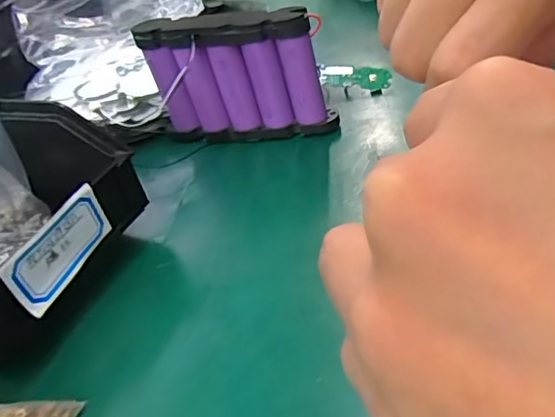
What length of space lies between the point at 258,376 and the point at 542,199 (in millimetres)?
170

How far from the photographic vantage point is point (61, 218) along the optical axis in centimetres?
25.8

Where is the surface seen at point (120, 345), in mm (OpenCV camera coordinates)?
(-63, 57, 256)

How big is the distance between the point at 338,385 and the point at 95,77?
303mm

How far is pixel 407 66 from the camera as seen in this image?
6.19 inches

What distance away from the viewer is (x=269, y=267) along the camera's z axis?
268 millimetres

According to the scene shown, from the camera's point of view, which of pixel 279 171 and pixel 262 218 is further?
pixel 279 171

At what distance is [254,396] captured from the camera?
212 millimetres

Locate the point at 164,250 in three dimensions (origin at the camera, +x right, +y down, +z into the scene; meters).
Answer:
(-0.055, 0.020, 0.301)

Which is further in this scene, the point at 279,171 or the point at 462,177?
the point at 279,171

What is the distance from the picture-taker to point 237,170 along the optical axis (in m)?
0.35

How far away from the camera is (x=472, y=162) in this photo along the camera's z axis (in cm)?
7.4

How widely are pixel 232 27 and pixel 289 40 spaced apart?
1.33 inches

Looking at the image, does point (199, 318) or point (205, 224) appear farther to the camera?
point (205, 224)

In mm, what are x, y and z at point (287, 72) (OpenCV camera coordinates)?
(8, -86, 327)

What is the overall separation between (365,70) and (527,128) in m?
0.33

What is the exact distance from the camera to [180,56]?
1.117 feet

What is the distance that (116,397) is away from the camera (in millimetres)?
233

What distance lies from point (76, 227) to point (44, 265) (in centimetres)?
2.1

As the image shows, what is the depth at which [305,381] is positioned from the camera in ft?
0.69

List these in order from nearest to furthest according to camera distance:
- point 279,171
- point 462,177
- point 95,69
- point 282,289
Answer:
1. point 462,177
2. point 282,289
3. point 279,171
4. point 95,69

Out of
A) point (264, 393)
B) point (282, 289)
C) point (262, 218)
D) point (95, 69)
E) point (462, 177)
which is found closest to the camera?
point (462, 177)

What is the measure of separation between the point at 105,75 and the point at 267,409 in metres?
0.29
